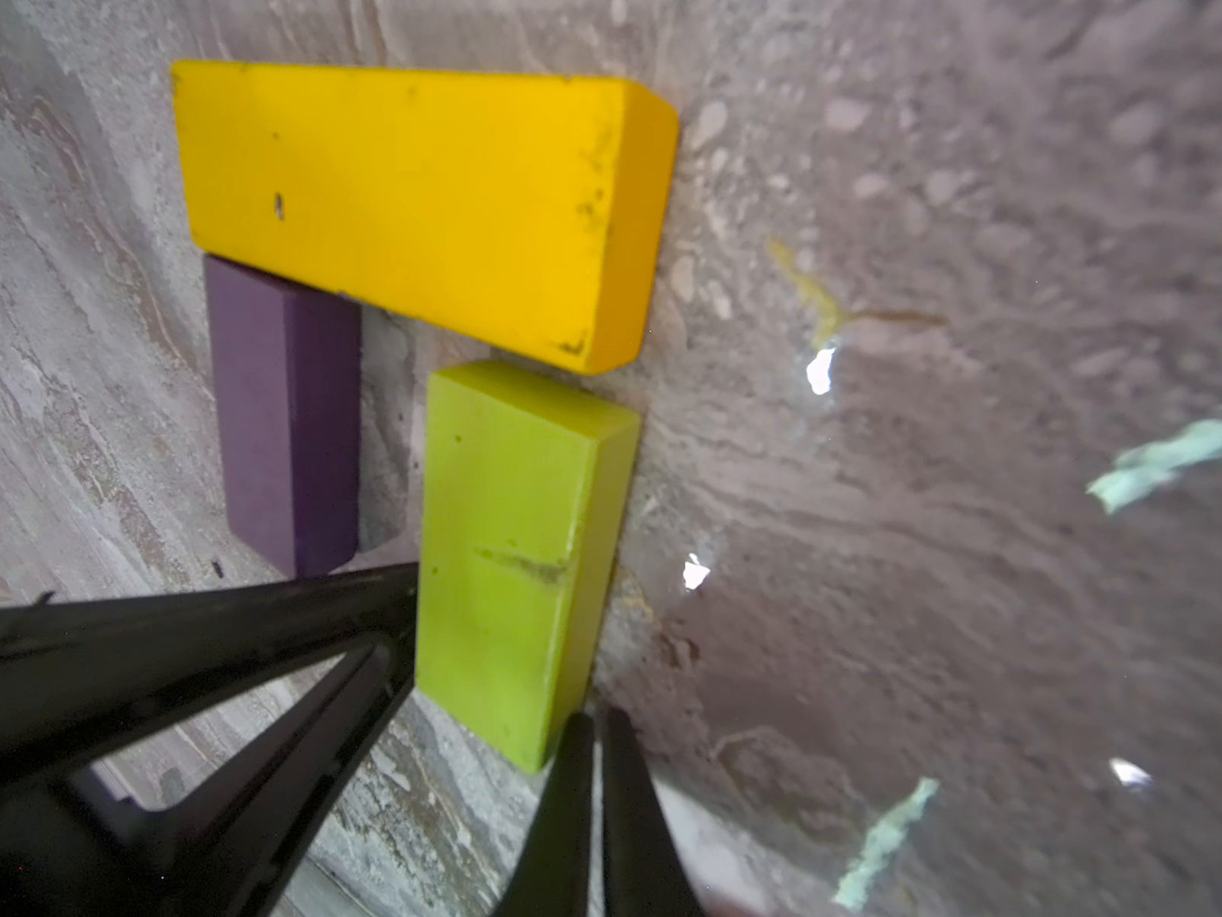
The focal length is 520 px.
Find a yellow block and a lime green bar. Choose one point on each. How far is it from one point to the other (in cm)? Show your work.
Yellow block: pixel (462, 199), depth ≈ 6.5 cm
Lime green bar: pixel (528, 450), depth ≈ 7.2 cm
Difference across the image ≈ 3.1 cm
Depth difference = 7.2 - 6.5 = 0.7 cm
Straight-line distance = sqrt(difference across the image^2 + depth difference^2) = sqrt(3.1^2 + 0.7^2) = 3.2 cm
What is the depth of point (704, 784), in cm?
8.9
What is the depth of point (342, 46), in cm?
8.8
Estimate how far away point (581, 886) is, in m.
0.073
